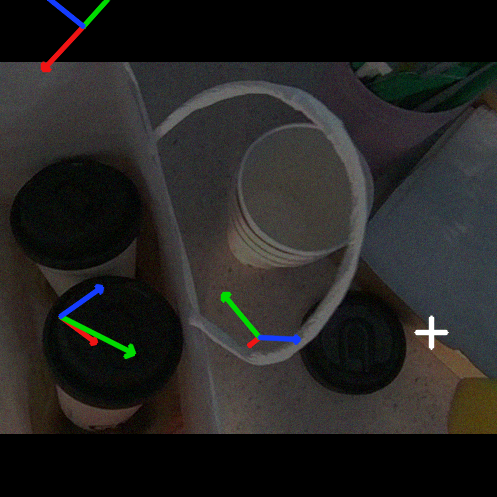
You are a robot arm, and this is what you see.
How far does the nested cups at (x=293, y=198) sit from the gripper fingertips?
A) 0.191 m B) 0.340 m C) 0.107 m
B) 0.340 m
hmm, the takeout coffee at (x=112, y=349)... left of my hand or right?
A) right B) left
B) left
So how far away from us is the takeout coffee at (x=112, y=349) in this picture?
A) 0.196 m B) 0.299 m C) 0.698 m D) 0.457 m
B) 0.299 m
